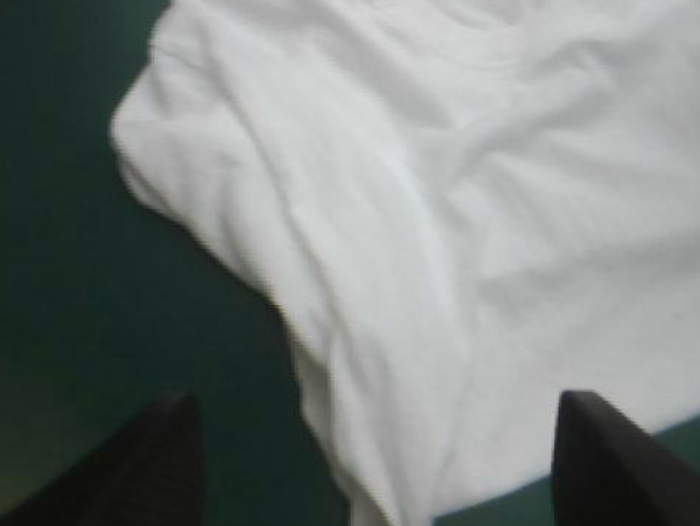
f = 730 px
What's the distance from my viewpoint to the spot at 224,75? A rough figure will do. 0.34 m
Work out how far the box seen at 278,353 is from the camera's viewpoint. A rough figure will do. The camera can't see the box from here.
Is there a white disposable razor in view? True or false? false
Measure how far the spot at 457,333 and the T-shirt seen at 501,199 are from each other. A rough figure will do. 0.07 m
